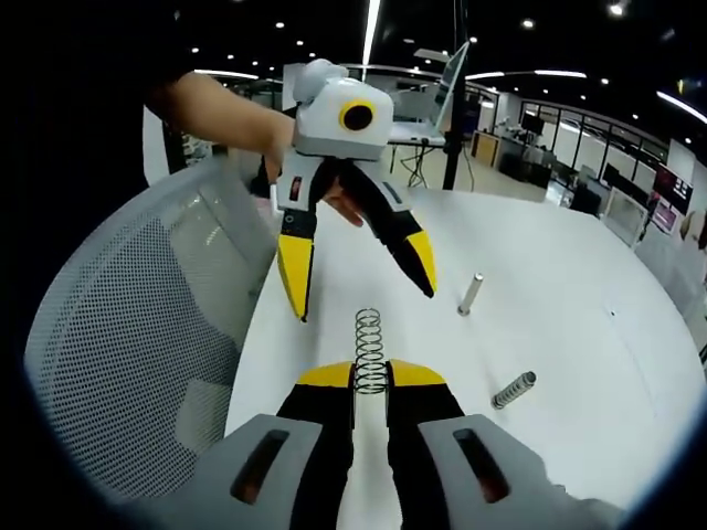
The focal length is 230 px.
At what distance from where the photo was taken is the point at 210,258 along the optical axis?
234mm

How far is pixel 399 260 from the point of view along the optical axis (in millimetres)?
177

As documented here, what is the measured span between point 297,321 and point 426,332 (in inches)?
5.56

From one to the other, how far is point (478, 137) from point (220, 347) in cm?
594.9

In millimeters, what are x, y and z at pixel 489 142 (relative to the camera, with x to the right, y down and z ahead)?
(2860, -2666, 4224)

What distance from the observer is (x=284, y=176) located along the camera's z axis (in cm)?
15.9

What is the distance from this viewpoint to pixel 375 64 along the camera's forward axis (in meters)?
4.366

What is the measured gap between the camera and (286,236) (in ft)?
0.471

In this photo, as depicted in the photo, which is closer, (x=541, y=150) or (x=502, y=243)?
(x=502, y=243)

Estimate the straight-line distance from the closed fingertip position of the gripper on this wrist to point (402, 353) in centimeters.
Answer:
10.4

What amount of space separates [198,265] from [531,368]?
38.9cm

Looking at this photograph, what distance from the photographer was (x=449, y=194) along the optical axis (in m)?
0.581

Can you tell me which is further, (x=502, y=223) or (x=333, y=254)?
(x=502, y=223)

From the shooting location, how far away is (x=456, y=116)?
0.546 meters

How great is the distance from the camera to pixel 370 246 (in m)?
0.366

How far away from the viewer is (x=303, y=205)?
15.5 centimetres

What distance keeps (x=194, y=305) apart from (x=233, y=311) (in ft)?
0.181

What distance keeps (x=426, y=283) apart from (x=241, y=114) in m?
0.268

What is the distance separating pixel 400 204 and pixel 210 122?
9.86 inches

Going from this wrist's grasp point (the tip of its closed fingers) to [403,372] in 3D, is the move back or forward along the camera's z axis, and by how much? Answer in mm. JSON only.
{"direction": "back", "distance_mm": 31}

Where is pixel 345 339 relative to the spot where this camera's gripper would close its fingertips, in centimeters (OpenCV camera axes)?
(-2.2, 1.8, 10.5)

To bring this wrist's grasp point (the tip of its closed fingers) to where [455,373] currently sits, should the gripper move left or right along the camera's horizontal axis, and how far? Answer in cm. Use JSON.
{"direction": "right", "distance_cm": 8.7}

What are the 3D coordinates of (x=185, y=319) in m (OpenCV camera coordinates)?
(-0.176, 0.058, 0.179)

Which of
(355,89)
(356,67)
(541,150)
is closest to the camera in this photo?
(355,89)

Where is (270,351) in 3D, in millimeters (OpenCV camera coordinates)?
(-93, 91, 211)

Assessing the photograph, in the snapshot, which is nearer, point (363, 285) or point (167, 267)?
point (167, 267)

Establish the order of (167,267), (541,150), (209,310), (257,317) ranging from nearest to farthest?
(167,267) < (209,310) < (257,317) < (541,150)
